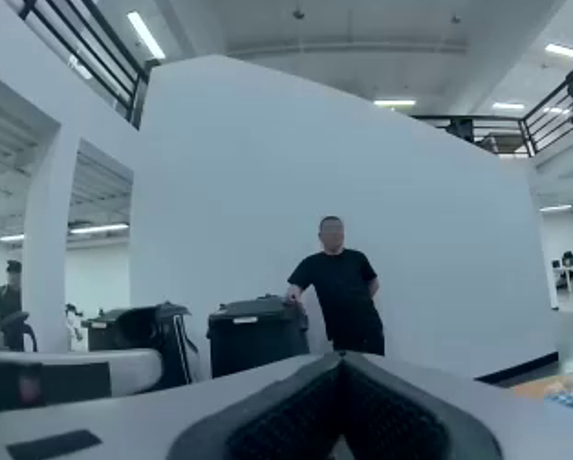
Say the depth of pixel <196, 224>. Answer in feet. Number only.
7.7
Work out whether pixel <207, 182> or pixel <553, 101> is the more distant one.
pixel <553, 101>
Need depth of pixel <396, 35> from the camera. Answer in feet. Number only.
14.2
